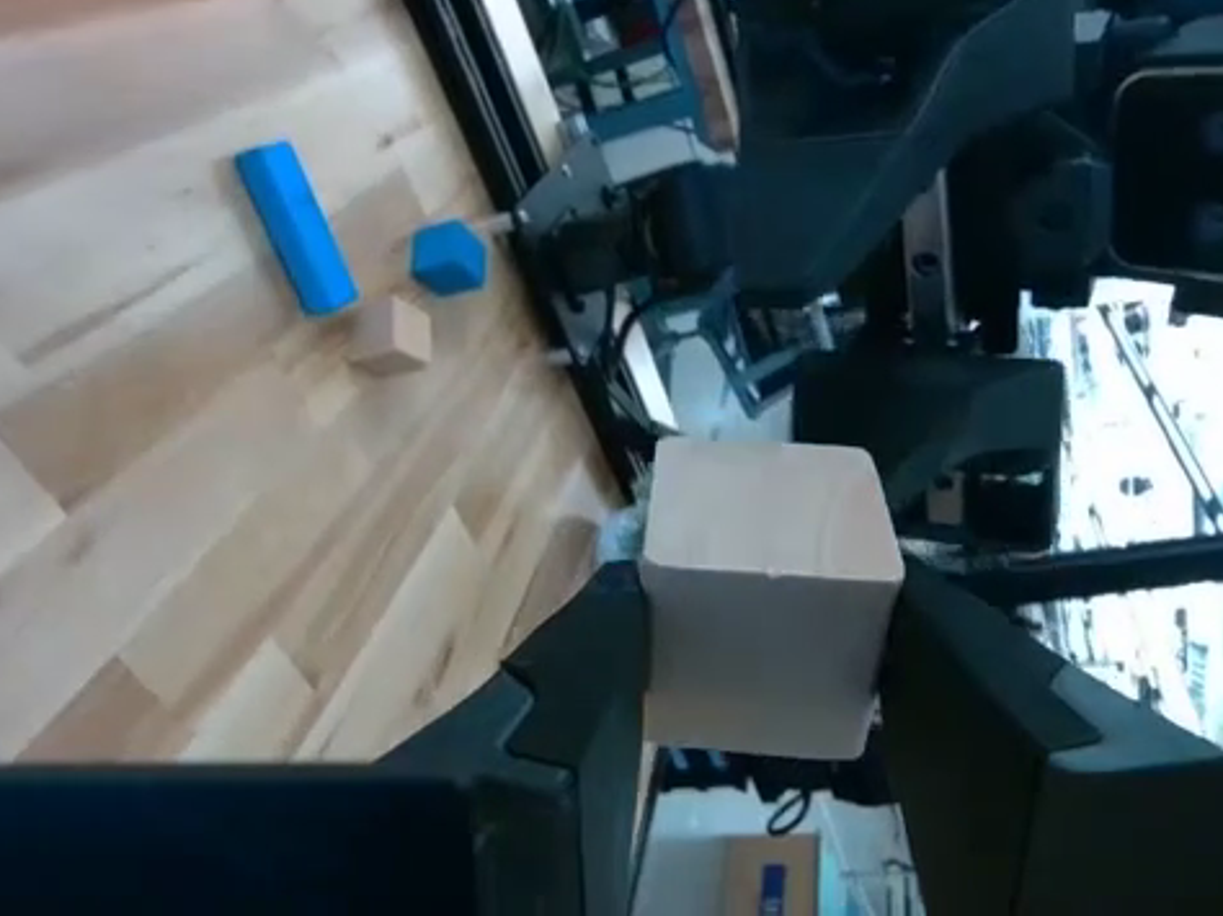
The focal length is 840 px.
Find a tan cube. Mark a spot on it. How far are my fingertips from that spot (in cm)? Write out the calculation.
Where the fingertips would meet: pixel (761, 605), depth ≈ 11.0 cm
Tan cube: pixel (772, 558), depth ≈ 9.8 cm
Ahead = object depth - fingertip depth = 9.8 - 11.0 = -1.2 cm
Right of the fingertips ≈ 0.0 cm
Down from the fingertips ≈ -0.7 cm
Straight-line distance = sqrt(ahead^2 + right^2 + down^2) = sqrt((-1.2)^2 + 0.0^2 + (-0.7)^2) = 1.4 cm
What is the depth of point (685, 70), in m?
1.45
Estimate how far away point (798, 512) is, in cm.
10.5
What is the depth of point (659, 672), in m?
0.10
